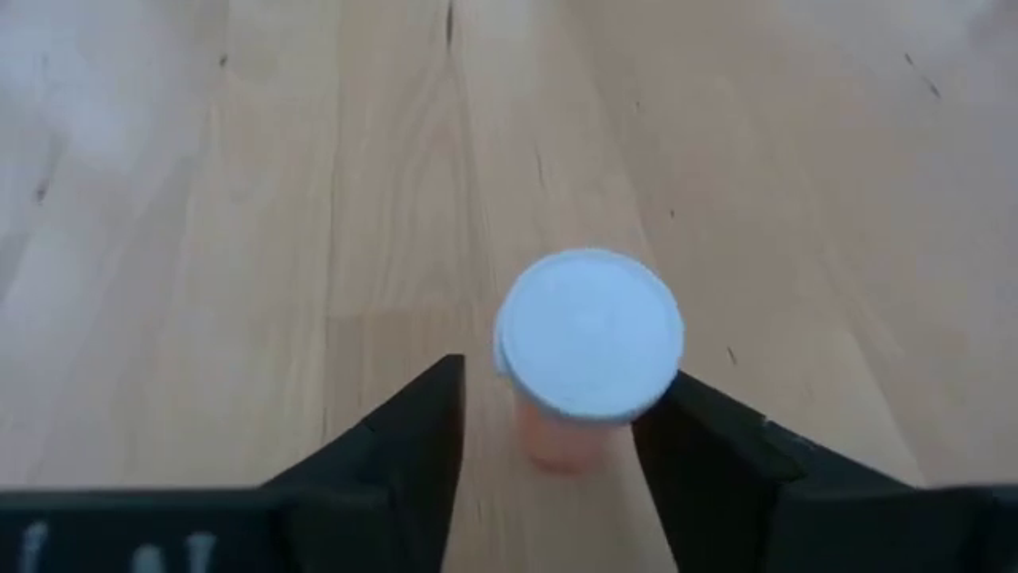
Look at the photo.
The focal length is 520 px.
Depth estimate for the white cap at (x=589, y=323), please. -> roughly 72 millimetres
Jaw opening for the white cap at (x=589, y=323)? -> roughly 25 millimetres
